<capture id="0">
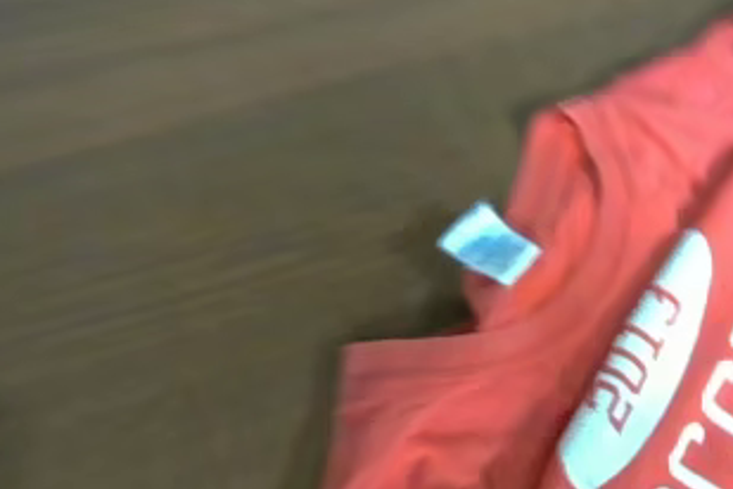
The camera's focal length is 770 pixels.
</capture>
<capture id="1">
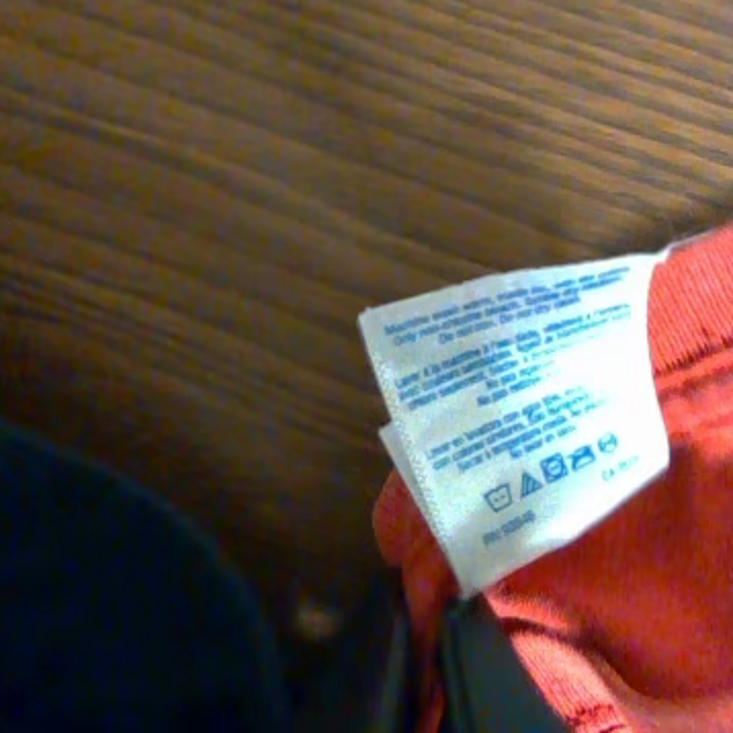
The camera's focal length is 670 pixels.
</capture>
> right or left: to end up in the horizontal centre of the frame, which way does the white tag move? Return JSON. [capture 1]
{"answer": "left"}
